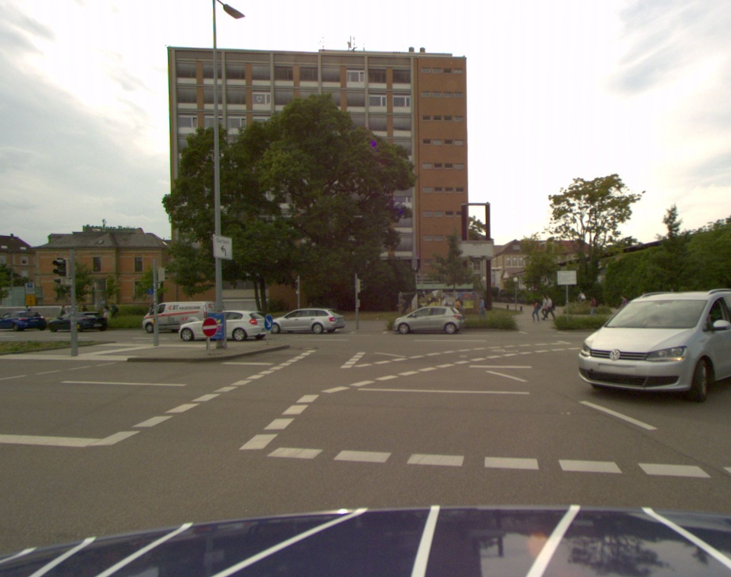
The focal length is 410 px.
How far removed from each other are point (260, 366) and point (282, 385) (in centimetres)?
350

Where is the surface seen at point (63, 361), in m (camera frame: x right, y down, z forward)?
(-9.27, 2.35, 14.90)

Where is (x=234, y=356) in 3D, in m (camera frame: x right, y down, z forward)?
(-3.90, 2.12, 13.78)

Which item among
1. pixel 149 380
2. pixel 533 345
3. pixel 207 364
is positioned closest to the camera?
pixel 149 380

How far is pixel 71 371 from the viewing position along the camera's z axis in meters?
12.7

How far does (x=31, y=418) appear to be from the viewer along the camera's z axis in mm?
7270

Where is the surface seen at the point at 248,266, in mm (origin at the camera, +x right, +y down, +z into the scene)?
(-9096, -1757, 36095)

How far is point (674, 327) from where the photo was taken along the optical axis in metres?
6.98

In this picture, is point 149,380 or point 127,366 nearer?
point 149,380

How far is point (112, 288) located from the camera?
175 feet

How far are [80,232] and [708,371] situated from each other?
94084mm

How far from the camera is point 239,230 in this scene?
32.8 meters

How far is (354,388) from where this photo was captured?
8.35 m

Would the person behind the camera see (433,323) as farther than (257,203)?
No

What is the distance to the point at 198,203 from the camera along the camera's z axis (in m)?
35.0

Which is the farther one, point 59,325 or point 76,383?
point 59,325

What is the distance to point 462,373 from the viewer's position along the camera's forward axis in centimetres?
954

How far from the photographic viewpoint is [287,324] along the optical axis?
24527 mm

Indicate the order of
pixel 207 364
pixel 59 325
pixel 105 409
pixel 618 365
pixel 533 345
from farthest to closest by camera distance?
pixel 59 325 > pixel 533 345 > pixel 207 364 > pixel 105 409 > pixel 618 365

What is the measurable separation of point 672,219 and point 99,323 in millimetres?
37325

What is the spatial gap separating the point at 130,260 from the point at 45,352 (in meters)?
66.9

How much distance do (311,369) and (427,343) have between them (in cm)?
720

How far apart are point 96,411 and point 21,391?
11.4ft
